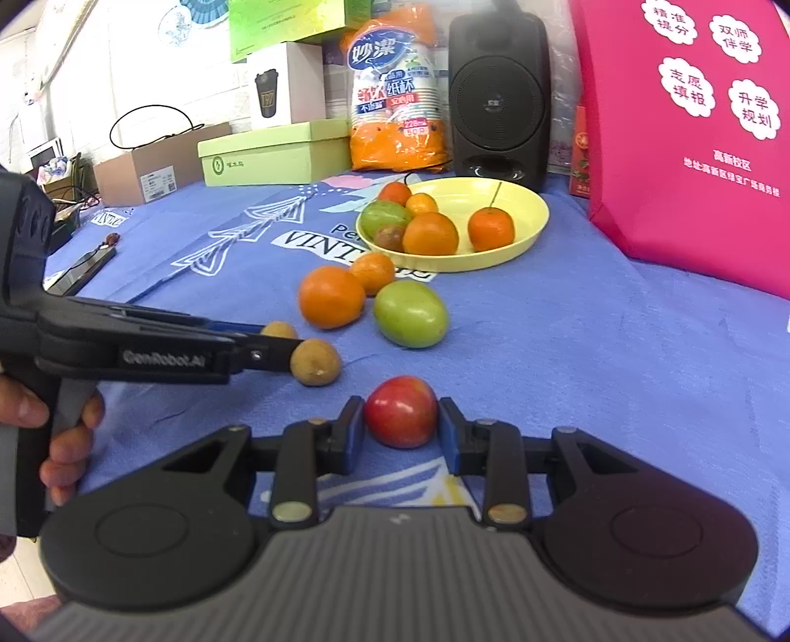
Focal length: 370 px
the green fruit at <410, 313> est. width:
4.0 centimetres.
farther item, the green fruit at <410, 313> vs the yellow plate at <459, 197>:
The yellow plate.
range to the small brown fruit at <316, 362>:
18.2 centimetres.
the small brown fruit at <316, 362> width estimate:
2.7 centimetres.
